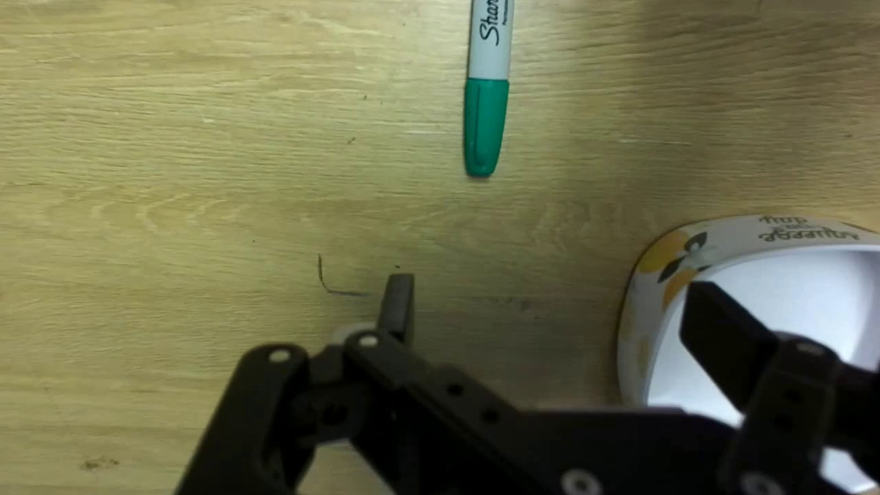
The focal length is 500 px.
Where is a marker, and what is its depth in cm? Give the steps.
Location: (487, 86)
Opposite edges: (466, 85), (508, 89)
Size in pixels = sqrt((508 - 466)^2 + (89 - 85)^2) = 42 px
Actual size: about 2.2 cm
Depth = focal length * actual size / size in pixels = 500 * 2.2 / 42 = 26.2 cm
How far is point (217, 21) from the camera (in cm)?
25.7
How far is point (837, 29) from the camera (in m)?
0.267
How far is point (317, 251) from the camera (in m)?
0.309
